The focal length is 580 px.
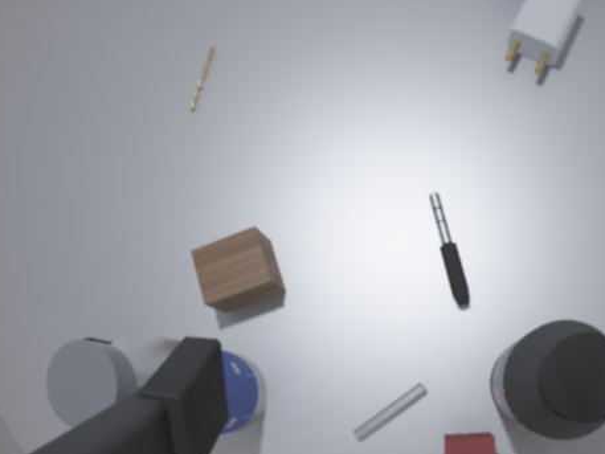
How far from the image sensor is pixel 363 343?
0.979 feet

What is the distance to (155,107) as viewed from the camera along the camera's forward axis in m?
0.374

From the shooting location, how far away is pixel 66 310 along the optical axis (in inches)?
13.69

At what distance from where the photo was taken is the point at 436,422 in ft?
0.911

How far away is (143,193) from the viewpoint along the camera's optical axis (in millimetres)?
357

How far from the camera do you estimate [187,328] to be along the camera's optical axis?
32.4 cm

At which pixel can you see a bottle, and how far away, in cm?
[563,380], 16.4 cm

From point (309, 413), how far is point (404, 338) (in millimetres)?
65

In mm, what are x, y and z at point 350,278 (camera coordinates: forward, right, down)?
(310, 26, 28)

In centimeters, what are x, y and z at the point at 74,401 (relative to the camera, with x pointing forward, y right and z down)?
(17.8, -7.7, 5.8)

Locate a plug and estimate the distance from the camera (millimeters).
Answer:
(450, 254), 290 millimeters

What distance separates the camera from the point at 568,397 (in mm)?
162

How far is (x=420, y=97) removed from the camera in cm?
33.0
